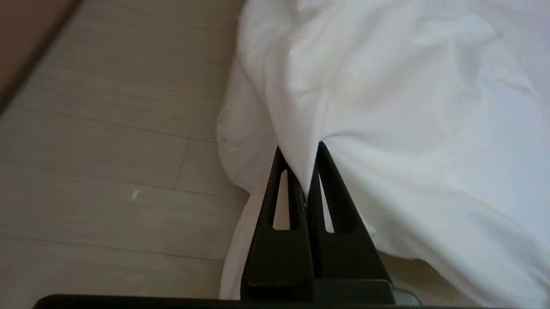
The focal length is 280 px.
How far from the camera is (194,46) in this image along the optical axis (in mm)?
1183

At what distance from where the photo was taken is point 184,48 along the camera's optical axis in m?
1.164

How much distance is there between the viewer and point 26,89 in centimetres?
90.7

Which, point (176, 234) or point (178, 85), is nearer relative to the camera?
point (176, 234)

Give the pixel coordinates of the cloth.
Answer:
(408, 107)

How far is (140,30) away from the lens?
3.778 feet

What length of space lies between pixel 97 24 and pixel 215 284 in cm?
109.0

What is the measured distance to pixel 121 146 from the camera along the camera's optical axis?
900mm

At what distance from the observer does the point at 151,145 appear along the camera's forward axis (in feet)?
3.039

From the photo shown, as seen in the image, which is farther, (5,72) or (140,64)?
(140,64)

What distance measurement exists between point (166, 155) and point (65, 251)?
0.377 metres

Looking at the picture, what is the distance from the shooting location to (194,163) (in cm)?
93.5

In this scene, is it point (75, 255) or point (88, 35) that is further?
point (88, 35)

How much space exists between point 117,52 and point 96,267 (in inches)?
30.98

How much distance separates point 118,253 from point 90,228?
0.352 ft

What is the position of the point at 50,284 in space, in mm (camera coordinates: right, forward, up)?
(-571, 697, -322)

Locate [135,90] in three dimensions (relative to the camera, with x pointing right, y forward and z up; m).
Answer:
(-0.509, 1.008, 0.243)

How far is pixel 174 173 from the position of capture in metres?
0.902
